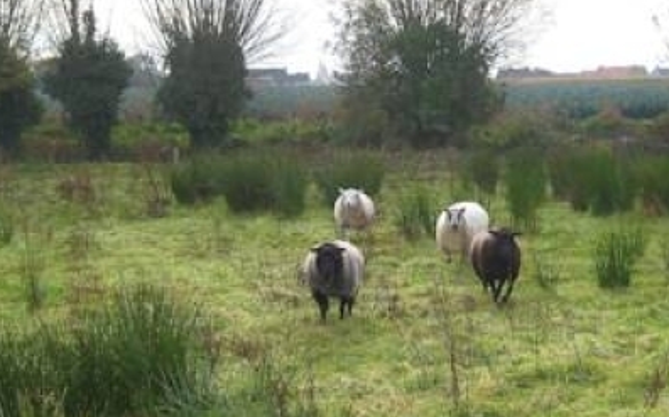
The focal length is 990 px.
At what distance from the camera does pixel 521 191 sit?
422 inches

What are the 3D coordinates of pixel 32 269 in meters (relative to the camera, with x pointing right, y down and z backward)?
(-2.42, 0.49, -8.11)

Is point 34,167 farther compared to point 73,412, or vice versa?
point 34,167

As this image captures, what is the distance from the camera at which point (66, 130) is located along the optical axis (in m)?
26.9

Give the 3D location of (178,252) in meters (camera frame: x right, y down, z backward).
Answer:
(-1.60, 0.45, -10.22)

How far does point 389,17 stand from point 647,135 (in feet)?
24.9

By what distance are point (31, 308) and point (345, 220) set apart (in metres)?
4.00

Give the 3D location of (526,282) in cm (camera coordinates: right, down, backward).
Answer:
(157, 61, -802)

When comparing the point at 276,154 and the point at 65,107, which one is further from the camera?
the point at 65,107

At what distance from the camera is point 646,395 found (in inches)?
190

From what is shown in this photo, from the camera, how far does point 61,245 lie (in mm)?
11073

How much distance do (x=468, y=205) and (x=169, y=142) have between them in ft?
60.3

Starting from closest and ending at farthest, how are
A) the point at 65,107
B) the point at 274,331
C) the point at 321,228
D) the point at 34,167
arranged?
the point at 274,331, the point at 321,228, the point at 34,167, the point at 65,107

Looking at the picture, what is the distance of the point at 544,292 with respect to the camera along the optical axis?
7.59m

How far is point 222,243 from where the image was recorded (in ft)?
34.9

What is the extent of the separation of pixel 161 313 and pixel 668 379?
262cm

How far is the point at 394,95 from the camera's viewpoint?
25.5 metres

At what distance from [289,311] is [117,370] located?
2.72m

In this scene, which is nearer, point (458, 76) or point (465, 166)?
point (465, 166)

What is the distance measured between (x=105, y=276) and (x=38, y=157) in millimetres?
17029

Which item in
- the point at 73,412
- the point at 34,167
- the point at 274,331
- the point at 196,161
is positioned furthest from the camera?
the point at 34,167

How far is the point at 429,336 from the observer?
6.34m

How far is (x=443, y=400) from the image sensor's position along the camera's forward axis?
4925 millimetres
